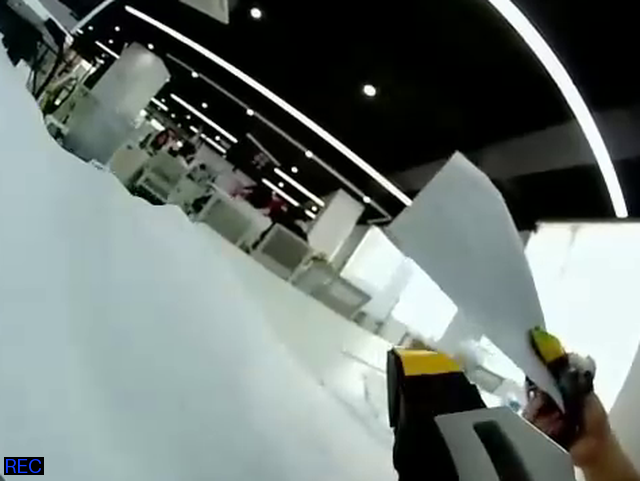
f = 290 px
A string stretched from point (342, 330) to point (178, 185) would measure 3.0 m.
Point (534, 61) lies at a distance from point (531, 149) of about 1.0 m.
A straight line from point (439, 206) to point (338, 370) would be 0.3 m long.
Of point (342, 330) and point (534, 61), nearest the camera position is point (342, 330).
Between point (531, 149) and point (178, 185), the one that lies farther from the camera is point (178, 185).
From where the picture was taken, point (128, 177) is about 2.8 m away.
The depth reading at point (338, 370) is 0.4 m.
